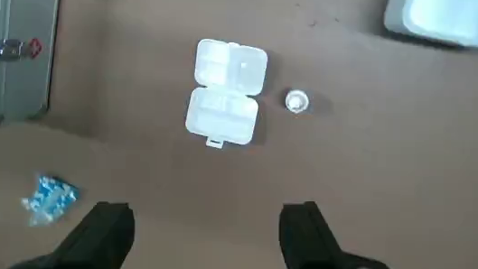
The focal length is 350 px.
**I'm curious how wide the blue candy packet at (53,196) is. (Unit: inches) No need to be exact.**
3 inches.

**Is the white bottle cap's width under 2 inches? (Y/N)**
Y.

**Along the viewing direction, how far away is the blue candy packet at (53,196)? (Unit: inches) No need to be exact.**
25 inches.

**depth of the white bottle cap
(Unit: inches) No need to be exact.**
20 inches.

